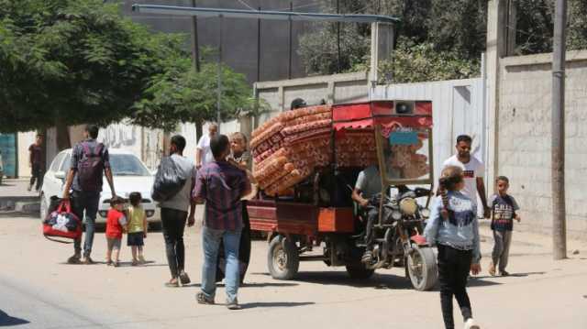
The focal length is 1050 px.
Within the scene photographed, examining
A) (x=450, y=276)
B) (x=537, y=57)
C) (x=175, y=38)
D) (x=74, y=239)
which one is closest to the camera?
(x=450, y=276)

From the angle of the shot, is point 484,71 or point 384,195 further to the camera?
point 484,71

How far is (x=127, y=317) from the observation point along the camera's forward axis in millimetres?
9992

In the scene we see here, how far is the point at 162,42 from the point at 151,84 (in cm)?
245

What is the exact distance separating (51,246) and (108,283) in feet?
15.4

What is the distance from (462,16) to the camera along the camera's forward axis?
31453 millimetres

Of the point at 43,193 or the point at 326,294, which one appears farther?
the point at 43,193

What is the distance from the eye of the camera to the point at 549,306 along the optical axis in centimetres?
1055

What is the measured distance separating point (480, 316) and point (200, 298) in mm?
2831

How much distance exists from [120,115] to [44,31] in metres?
2.50

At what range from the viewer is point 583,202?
54.1 ft

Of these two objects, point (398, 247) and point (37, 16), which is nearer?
point (398, 247)

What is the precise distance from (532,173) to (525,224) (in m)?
0.87

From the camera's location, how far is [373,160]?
12969mm

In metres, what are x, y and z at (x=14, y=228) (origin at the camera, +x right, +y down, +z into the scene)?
(-5.36, 1.23, 20.19)

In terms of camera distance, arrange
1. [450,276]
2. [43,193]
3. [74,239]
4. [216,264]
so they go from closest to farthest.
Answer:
[450,276] → [216,264] → [74,239] → [43,193]

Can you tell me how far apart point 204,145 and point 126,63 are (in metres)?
5.52

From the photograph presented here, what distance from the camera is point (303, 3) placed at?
4156 cm

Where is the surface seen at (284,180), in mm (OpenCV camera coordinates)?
(-103, 185, 12461)

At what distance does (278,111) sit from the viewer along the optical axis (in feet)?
87.2

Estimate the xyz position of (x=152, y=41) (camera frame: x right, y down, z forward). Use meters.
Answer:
(-3.23, -2.82, 24.11)

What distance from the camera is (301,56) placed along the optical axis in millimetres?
39125

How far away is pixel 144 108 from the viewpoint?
2183 centimetres
